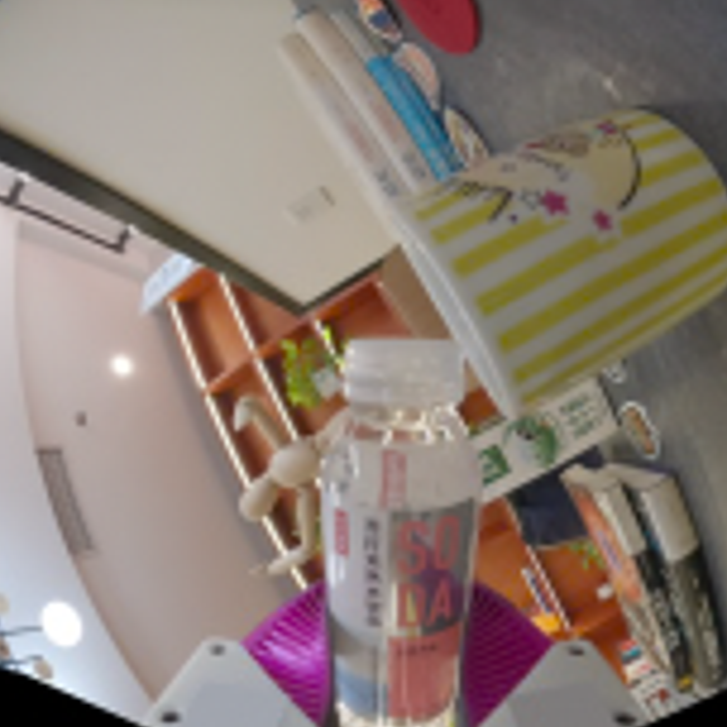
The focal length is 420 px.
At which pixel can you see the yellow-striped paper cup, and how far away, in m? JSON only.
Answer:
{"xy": [576, 241], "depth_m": 0.086}

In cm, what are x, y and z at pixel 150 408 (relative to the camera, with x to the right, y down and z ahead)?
(-128.5, 23.7, 227.2)

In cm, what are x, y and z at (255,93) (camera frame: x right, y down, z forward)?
(-17.6, -43.1, 53.8)

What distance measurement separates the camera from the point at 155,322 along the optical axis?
274.3 cm

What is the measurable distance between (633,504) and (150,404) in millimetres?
2537

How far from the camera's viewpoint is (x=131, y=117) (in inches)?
17.57

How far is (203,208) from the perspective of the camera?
72.7 centimetres

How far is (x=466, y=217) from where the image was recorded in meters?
0.094

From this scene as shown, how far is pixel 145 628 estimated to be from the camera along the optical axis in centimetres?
137.9

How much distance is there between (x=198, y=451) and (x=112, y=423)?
26.20 inches

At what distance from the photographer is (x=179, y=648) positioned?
1461mm

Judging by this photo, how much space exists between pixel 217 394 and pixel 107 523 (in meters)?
1.242

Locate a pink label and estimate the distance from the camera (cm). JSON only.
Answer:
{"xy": [404, 552], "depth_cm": 8.5}

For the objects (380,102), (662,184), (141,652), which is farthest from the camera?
(141,652)

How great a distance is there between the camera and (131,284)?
267.5 cm

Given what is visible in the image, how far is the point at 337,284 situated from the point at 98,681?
169.8 centimetres

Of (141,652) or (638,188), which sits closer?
(638,188)

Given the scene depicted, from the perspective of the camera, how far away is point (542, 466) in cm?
29.6

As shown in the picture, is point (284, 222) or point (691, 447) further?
point (284, 222)
